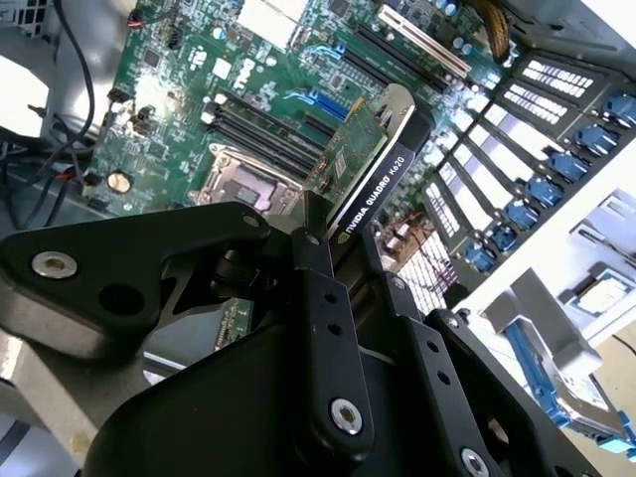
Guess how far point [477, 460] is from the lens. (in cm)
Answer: 6.5cm.
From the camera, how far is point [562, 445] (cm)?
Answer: 8.1cm.
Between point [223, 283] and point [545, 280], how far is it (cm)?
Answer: 46.7cm.
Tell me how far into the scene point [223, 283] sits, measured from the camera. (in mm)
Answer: 103mm.
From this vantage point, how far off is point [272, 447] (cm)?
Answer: 6.1cm.
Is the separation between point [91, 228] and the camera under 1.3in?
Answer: Nope.
